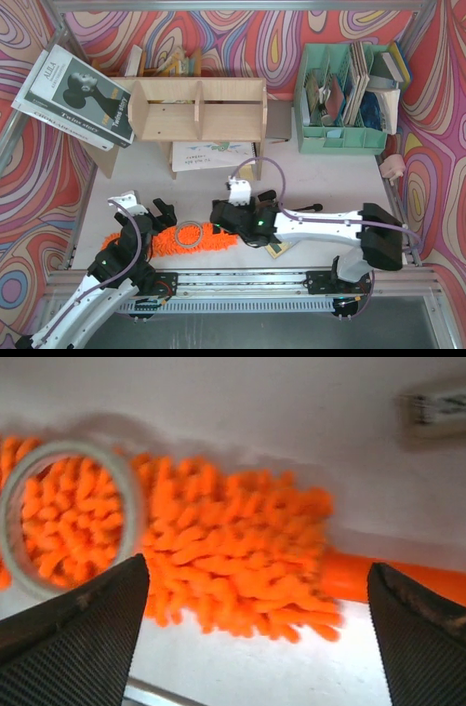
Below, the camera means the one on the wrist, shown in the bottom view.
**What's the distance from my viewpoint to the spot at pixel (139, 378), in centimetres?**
The spot at pixel (139, 378) sits about 26.1cm away.

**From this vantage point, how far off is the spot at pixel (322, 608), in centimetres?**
The camera is 21.2cm from the spot at pixel (322, 608).

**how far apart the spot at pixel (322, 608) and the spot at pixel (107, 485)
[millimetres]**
roughly 132mm

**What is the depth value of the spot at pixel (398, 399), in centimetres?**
The depth is 21.5cm.

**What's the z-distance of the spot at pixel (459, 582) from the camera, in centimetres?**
It's 20.0cm away.

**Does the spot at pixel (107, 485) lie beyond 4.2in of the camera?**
yes

